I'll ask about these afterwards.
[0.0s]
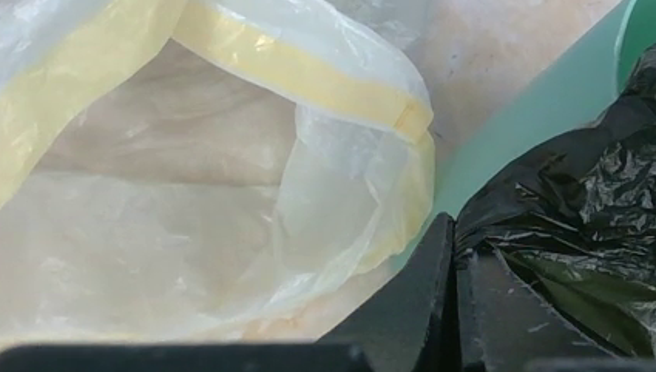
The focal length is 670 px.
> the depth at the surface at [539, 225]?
12.7 cm.
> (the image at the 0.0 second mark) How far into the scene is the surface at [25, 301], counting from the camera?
33.5 cm.
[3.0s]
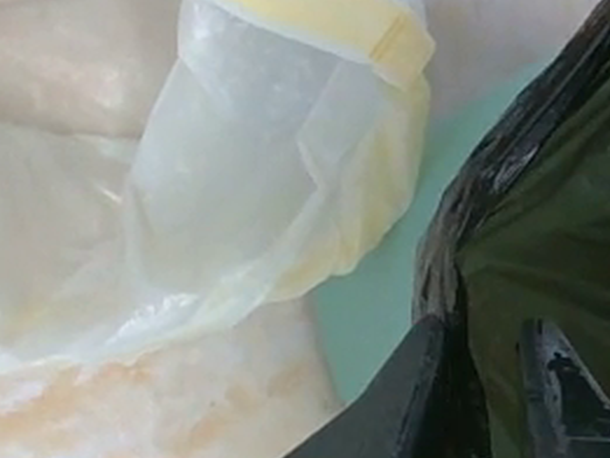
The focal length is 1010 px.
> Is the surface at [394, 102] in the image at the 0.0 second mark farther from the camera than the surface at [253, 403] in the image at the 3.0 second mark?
No.
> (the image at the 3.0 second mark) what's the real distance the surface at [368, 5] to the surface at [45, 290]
12.0 cm.
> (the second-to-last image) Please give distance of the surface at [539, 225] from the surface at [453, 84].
31.4 cm.
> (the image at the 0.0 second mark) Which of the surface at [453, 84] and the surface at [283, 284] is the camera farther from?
The surface at [453, 84].
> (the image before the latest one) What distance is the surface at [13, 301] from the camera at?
33.5 cm.
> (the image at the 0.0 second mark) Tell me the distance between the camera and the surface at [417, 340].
8.1 cm.
